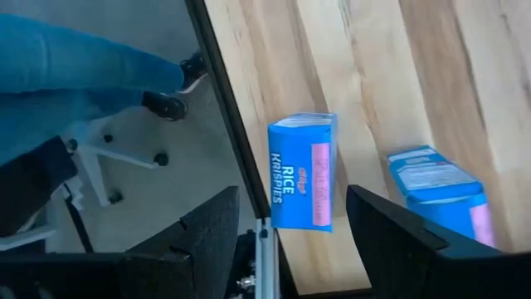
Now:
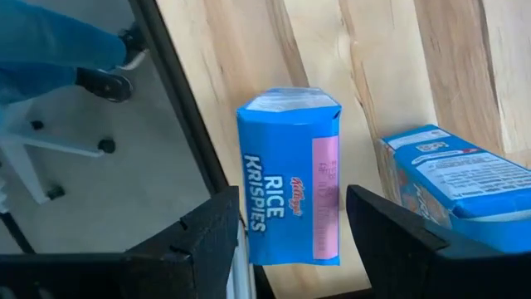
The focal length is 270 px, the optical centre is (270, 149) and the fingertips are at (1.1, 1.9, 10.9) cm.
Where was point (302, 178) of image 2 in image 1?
[306, 168]
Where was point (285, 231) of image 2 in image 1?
[295, 203]
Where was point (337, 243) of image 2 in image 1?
[329, 215]
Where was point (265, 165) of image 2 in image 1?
[283, 159]
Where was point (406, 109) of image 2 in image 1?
[406, 132]
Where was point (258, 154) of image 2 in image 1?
[279, 152]
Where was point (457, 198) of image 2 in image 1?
[411, 189]
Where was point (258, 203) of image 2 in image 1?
[278, 183]
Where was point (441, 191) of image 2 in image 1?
[405, 186]
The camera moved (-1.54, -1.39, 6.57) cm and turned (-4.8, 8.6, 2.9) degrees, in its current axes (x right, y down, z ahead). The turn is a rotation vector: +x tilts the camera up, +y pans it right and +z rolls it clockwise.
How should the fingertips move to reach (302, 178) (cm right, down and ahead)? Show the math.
Same point in image 1: (306, 168)
Lens distortion: small
Without the rotation = (306, 168) rotated by (4.8, -8.6, -2.9) degrees = (266, 144)
Shift in x = 266 - 302 = -36 px
Pixels from centre = 266 - 270 = -4 px
Depth = (focal length × move right - pixels from centre × move ahead) / shift = (270 × (-1.54) - (-4) × 6.57) / (-36) = (-415.8 - (-26.28)) / (-36) = -389.52 / (-36) = 10.8 cm
Right of the camera = (x - centre x) × depth / focal length = (302 - 270) × 10.8 / 270 = 1.3 cm
Down from the camera = (y - centre y) × depth / focal length = (178 - 149) × 10.8 / 270 = 1.2 cm
Offset = (right, down, depth) - fingertips = (1.3, 1.2, 10.8) - (1.1, 1.9, 10.9) = (0.2, -0.7, -0.1) cm
Between the fingers? yes
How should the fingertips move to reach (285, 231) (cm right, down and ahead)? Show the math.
Same point in image 1: (295, 203)
Lens distortion: small
Without the rotation = (295, 203) rotated by (4.8, -8.6, -2.9) degrees = (256, 179)
Shift in y = 179 - 231 = -52 px
Pixels from centre = 179 - 149 = 30 px
Depth = (focal length × move down - pixels from centre × move ahead) / shift = (270 × (-1.39) - 30 × 6.57) / (-52) = (-375.3 - 197.1) / (-52) = -572.4 / (-52) = 11.0 cm
Right of the camera = (x - centre x) × depth / focal length = (285 - 270) × 11.0 / 270 = 0.6 cm
Down from the camera = (y - centre y) × depth / focal length = (231 - 149) × 11.0 / 270 = 3.3 cm
Offset = (right, down, depth) - fingertips = (0.6, 3.3, 11.0) - (1.1, 1.9, 10.9) = (-0.5, 1.4, 0.1) cm
Between the fingers? maybe
